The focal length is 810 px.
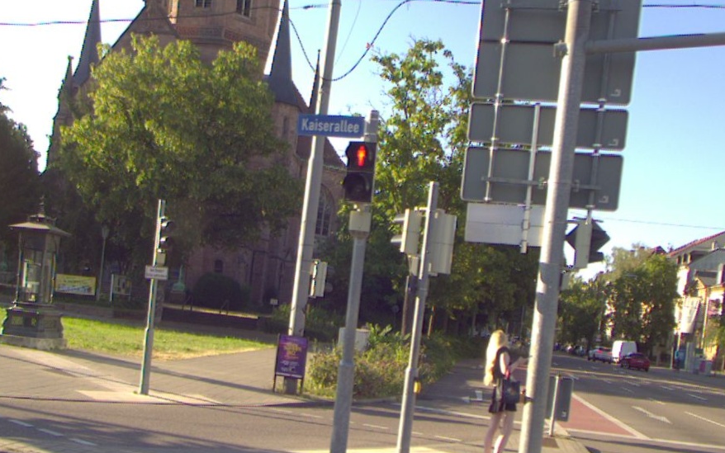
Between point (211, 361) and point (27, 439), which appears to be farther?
point (211, 361)

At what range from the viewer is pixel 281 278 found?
7781 centimetres

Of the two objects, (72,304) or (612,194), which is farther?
(72,304)

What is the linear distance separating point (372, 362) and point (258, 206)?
65.2 ft

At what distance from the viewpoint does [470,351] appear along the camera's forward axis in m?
58.4

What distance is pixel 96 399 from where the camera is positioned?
13.3 m

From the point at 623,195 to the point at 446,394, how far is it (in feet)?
47.4

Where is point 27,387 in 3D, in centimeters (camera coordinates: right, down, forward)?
(-574, 262, 1329)

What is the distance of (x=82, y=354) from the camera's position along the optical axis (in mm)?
19567

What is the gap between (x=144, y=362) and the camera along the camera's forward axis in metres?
20.0

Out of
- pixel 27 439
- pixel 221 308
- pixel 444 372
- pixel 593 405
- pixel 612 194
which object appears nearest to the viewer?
pixel 27 439

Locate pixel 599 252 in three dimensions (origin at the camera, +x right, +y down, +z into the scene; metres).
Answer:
(3.01, 0.35, 10.91)

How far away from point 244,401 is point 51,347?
618 centimetres

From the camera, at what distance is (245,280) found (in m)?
67.1

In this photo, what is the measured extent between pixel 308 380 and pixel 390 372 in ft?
10.5

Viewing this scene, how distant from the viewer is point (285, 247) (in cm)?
7742

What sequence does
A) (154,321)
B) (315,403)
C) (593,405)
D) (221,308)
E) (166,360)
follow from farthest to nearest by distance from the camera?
(221,308) → (154,321) → (593,405) → (166,360) → (315,403)

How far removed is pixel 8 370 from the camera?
14.9m

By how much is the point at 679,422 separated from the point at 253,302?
162ft

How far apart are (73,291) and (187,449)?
130 feet

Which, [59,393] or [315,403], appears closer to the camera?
[59,393]

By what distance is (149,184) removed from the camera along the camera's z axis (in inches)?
1551

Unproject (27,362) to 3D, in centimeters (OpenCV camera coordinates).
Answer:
(-709, 273, 1643)
